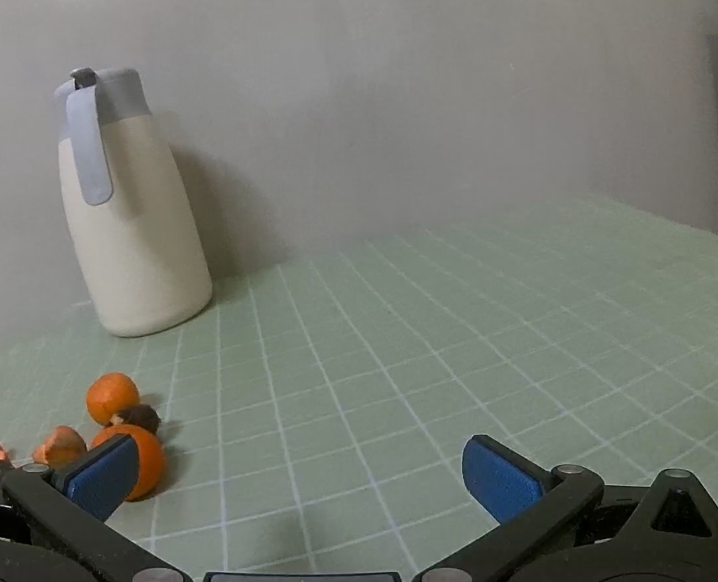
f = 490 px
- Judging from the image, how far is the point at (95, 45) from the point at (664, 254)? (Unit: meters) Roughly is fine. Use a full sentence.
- The point at (664, 254) lies at a distance from the point at (95, 45) of about 0.67 meters.
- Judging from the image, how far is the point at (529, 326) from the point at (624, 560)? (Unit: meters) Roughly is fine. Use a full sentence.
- The point at (624, 560) lies at a distance from the point at (529, 326) of about 0.30 meters.
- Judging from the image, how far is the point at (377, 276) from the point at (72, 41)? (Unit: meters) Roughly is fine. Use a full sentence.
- The point at (72, 41) lies at a distance from the point at (377, 276) of about 0.47 meters.
